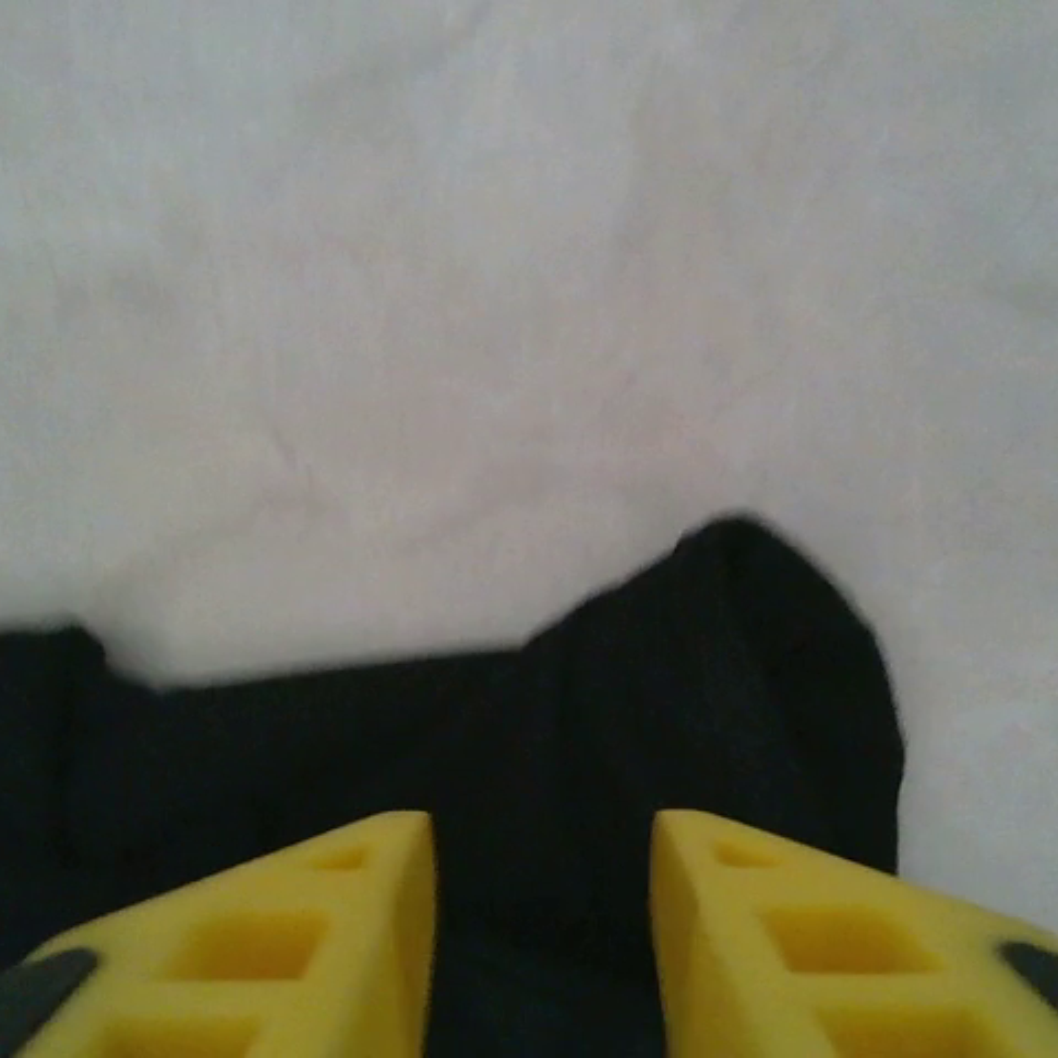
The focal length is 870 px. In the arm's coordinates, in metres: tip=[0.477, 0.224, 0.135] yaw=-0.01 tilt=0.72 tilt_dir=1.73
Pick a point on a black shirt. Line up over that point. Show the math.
Black shirt: at (668, 684)
Where the gripper would land: (606, 804)
Error right in the image ≈ 0.015 m
Error up in the image ≈ 0.024 m
Image right, in the arm's axes = (cos(yaw), sin(yaw)) = (cos(-0.01), sin(-0.01)) = (1.000, -0.010)
Image up, in the arm's axes = (-sin(yaw), cos(yaw)) = (0.010, 1.000)
Move = error right × image right + error up × image up = 0.015 × (1.000, -0.010) + 0.024 × (0.010, 1.000) = (0.015, 0.024) m
Goal = tip + move = (0.477, 0.224) + (0.015, 0.024) = (0.492, 0.248) m
Length of the move = √(0.015² + 0.024²) = 0.028 m
Lined up before the move (within 0.02 m)? 0.028 ≥ 0.02, so no
